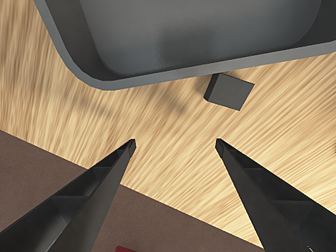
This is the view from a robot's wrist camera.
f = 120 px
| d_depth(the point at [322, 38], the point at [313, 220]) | 4 cm |
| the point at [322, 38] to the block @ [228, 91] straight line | 8 cm |
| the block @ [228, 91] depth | 13 cm |
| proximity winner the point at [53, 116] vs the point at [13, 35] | the point at [13, 35] |
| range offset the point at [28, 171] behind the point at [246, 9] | 134 cm |
